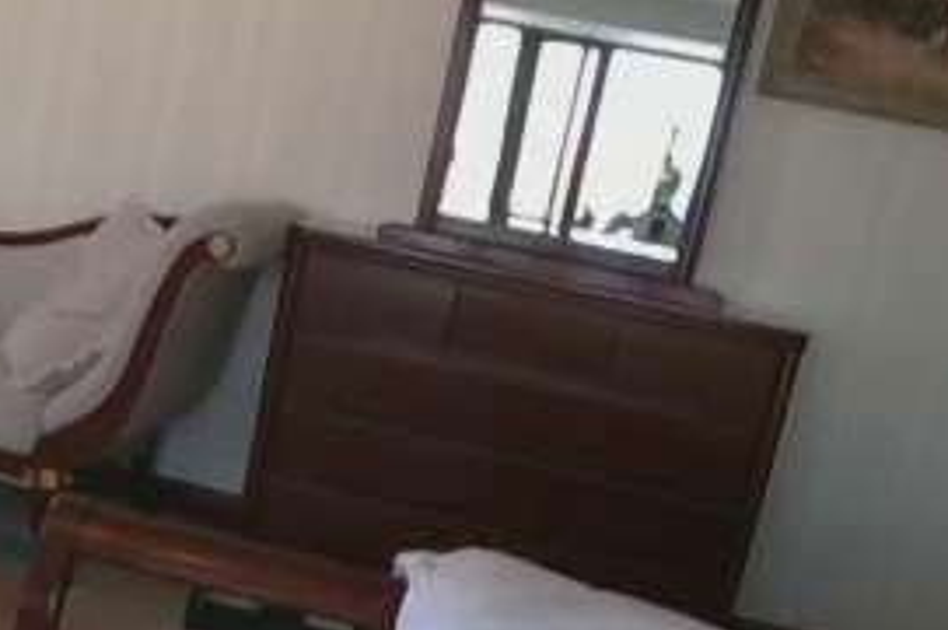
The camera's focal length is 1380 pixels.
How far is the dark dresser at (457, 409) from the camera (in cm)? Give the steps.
Real span ≈ 113.4 cm
Edges: (270, 376), (769, 466)
Apparent span = √((769 - 270)² + (466 - 376)²) = 507 px
Depth = focal length × real span / apparent span = 1380 × 113.4 / 507 = 308.7 cm
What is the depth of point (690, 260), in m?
3.416
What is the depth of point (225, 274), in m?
3.135
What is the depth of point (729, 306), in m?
3.373
